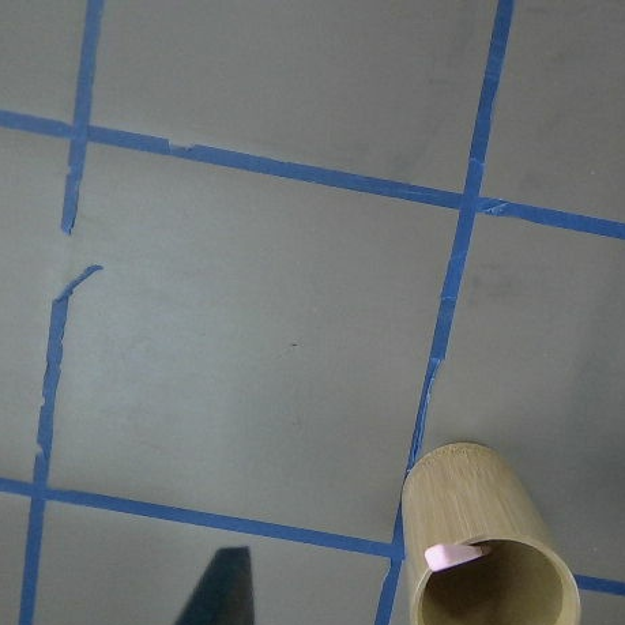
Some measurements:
Measured from the camera, the bamboo cylinder is 36.1 cm away.
The end-effector-frame vertical offset from the gripper line to the bamboo cylinder comes out to 12.1 cm down.
Relative to the end effector, the bamboo cylinder falls on the right.
